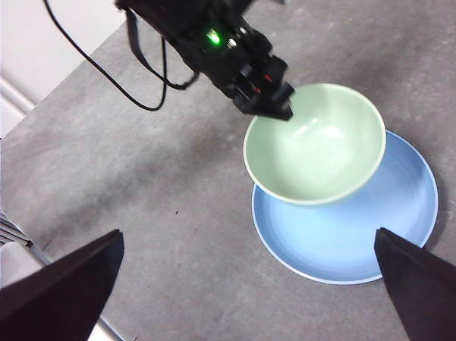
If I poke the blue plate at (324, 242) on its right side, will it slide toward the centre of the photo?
yes
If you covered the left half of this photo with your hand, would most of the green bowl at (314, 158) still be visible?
yes
